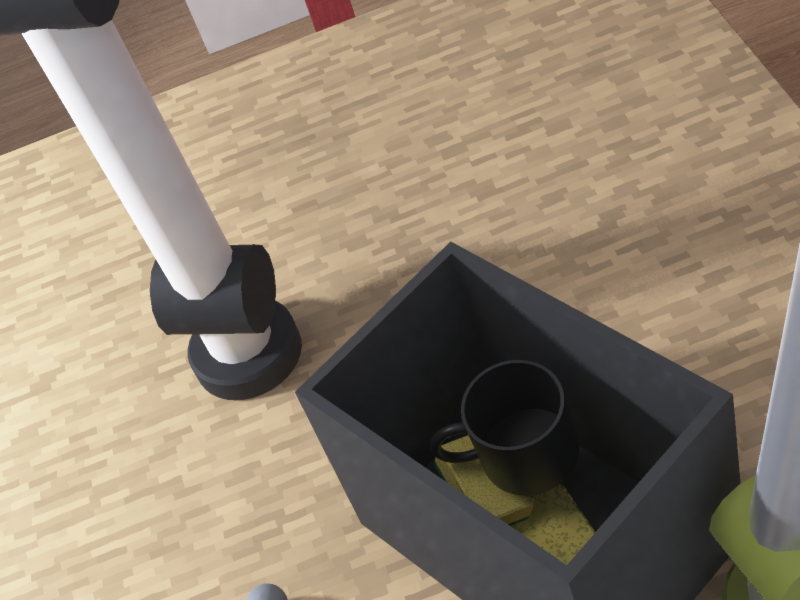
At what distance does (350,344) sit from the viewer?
44.95 inches

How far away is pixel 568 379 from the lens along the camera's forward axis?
1190 millimetres

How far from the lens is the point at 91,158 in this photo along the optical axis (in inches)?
68.81

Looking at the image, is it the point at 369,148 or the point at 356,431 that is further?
the point at 369,148

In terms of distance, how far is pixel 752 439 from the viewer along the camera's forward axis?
124.2 cm

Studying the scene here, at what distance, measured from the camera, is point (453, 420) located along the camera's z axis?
1306mm

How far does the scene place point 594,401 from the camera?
46.57 inches

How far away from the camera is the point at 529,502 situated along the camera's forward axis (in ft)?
3.892

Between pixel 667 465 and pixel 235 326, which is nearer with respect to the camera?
pixel 667 465

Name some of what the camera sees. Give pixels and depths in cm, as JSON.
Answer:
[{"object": "mug", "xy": [515, 419], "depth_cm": 121.7}]

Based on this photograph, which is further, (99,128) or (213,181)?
(213,181)

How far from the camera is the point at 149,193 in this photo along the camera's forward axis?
1211 mm

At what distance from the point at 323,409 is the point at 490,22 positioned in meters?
0.796

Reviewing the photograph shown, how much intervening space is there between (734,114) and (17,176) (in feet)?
3.033

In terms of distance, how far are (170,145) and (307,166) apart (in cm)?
44.3

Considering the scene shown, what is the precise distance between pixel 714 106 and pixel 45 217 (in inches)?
33.08

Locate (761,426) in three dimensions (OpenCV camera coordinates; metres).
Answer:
(0.340, 0.119, 1.249)

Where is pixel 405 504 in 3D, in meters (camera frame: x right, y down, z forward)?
(0.005, 0.172, 1.118)
